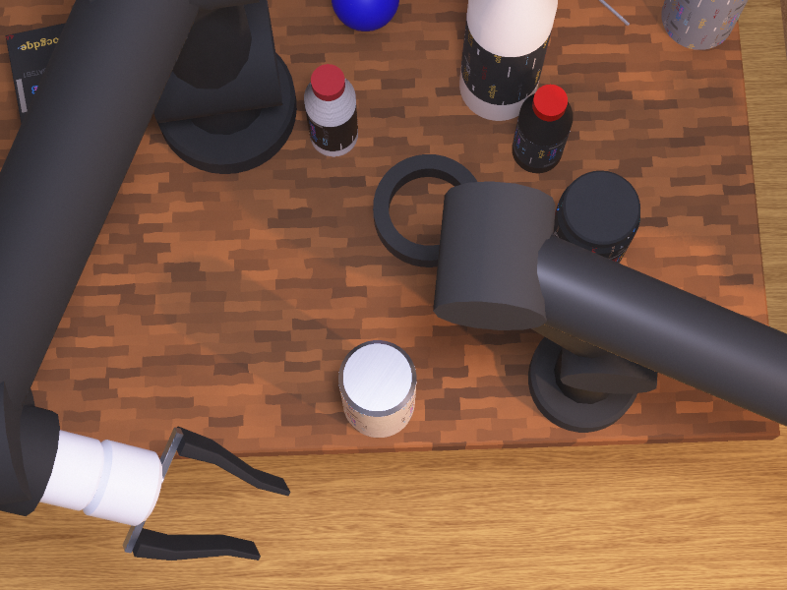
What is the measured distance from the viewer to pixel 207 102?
4.093 feet

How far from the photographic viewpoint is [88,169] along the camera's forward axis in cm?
97.2

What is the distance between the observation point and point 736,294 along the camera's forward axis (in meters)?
1.348

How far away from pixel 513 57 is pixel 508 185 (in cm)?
33.4

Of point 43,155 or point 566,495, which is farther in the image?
point 566,495

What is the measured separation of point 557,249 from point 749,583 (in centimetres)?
109.1

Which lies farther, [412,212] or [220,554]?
[412,212]

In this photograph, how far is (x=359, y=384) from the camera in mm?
1202

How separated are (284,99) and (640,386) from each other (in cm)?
45.7

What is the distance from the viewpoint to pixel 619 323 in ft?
3.094

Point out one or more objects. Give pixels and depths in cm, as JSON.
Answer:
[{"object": "bottle", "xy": [331, 111], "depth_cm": 128.4}, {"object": "jar", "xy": [599, 213], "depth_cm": 122.1}]

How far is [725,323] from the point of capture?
949 millimetres

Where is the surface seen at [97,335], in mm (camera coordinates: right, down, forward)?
(-277, 38, 1338)

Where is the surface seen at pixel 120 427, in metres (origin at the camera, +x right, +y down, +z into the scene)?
(-0.251, 0.122, 1.317)

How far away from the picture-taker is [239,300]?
1.347 metres

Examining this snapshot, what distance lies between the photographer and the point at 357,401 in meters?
1.199

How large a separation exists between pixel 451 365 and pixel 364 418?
143mm

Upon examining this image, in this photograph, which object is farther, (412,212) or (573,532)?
(573,532)
